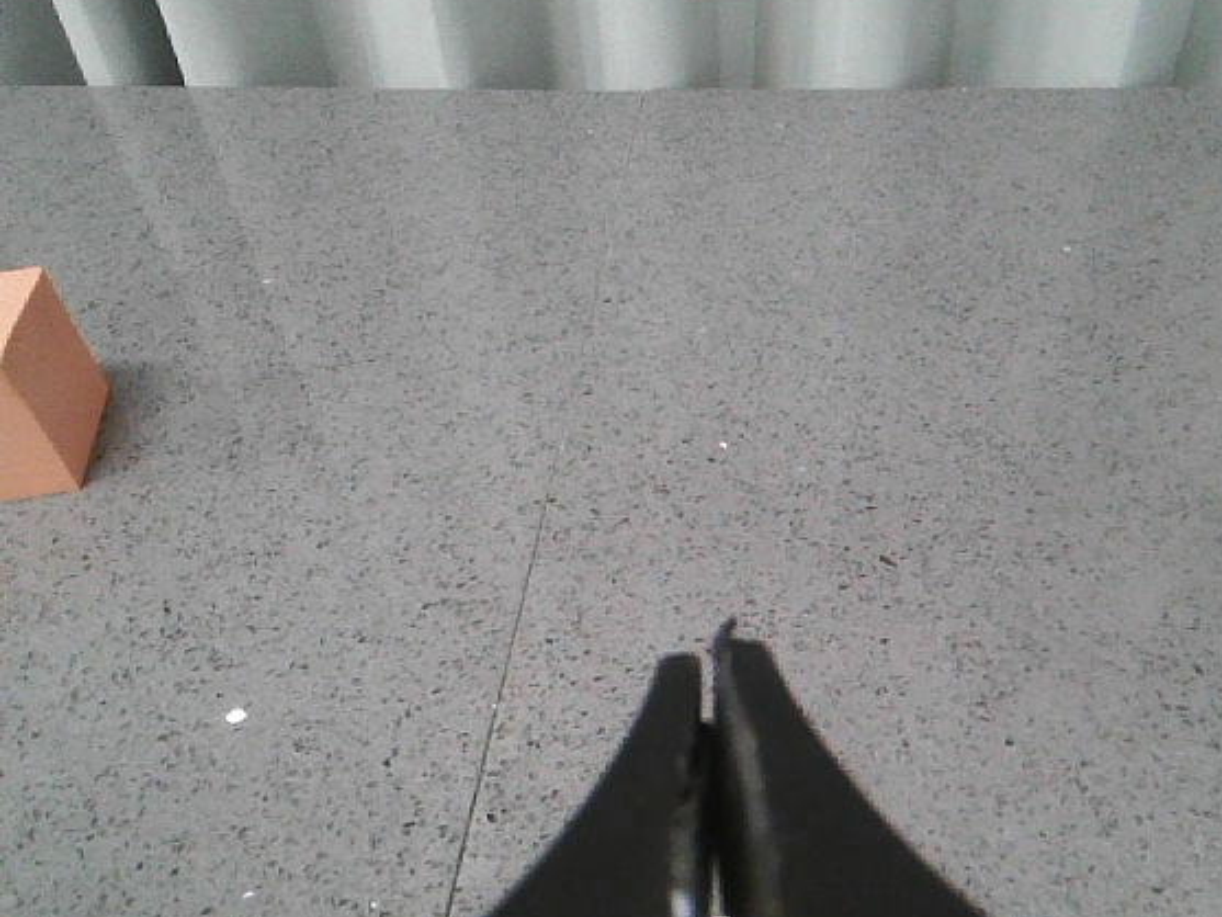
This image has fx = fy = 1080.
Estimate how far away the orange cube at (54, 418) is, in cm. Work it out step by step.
True size ≈ 7.7 cm
Edges: (54, 290), (54, 492)
Size in the image = 492 - 290 = 202 px
Depth = focal length · true size / size in the image = 1080 · 7.7 / 202 = 41.2 cm
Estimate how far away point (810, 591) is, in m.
0.36
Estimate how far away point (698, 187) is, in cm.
55.6
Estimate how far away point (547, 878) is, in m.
0.07
